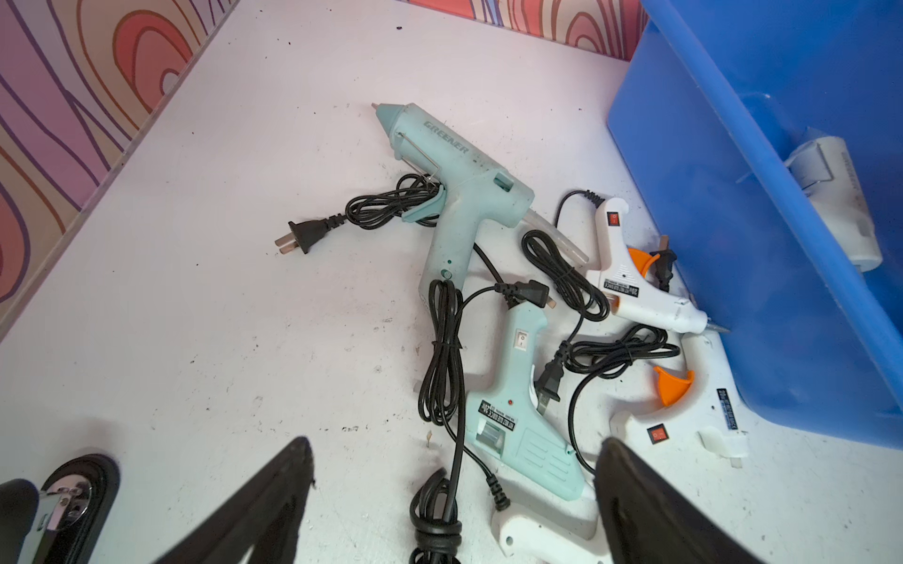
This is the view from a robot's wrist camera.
Q: If a banner gradually covered the image from the top down, which of the small teal gun located at x=518, y=405 or the large pale green gun located at x=459, y=196 would be hidden first?
A: the large pale green gun
Q: If the photo is rotated 90 degrees clockwise, which ends up farther left: the large pale green gun located at x=459, y=196 or the small teal gun located at x=518, y=405?
A: the small teal gun
